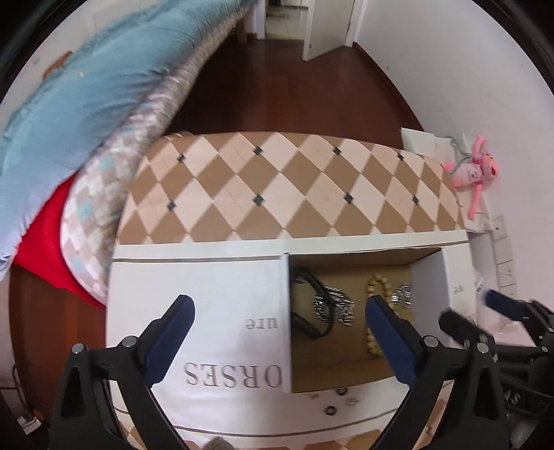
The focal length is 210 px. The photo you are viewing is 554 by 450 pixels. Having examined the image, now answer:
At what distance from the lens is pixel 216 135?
1.024ft

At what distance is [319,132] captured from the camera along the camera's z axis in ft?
3.083

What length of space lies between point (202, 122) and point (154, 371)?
1.141 meters

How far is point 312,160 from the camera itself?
300 mm

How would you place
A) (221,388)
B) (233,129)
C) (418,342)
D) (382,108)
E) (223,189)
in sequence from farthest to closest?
(382,108)
(233,129)
(223,189)
(221,388)
(418,342)

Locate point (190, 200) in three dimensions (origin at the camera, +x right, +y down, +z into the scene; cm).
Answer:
(-12.0, -4.7, 27.1)

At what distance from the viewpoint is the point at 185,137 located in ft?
1.019

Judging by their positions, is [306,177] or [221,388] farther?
[306,177]

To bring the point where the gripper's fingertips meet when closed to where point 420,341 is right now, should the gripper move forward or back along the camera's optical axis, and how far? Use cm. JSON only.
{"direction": "back", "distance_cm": 6.5}

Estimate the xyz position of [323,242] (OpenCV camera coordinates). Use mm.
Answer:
(55, 10, 258)

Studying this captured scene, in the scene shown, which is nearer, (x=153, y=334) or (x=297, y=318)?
(x=153, y=334)

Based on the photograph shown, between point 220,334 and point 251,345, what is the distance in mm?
37

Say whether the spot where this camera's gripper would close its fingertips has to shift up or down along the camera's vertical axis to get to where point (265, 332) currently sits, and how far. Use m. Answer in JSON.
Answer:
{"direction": "down", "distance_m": 0.075}

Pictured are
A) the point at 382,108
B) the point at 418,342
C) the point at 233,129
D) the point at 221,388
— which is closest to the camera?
the point at 418,342

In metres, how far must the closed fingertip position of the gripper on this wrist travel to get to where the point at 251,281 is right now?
0.115

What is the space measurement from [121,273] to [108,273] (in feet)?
0.202

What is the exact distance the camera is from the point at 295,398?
0.634 ft

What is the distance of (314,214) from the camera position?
271 mm

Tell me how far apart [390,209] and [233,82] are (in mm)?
1302

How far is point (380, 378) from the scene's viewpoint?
0.143 metres

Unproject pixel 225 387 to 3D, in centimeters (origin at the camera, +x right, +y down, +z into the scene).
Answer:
(-6.1, 17.7, 19.5)

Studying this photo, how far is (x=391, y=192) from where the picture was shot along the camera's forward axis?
0.947 feet

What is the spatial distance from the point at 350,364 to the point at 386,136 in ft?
3.802

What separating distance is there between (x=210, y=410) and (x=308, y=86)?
146.9 cm

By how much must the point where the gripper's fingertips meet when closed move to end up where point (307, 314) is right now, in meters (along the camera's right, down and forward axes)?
(0.033, 0.055, 0.097)

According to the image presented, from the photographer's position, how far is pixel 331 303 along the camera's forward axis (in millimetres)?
217
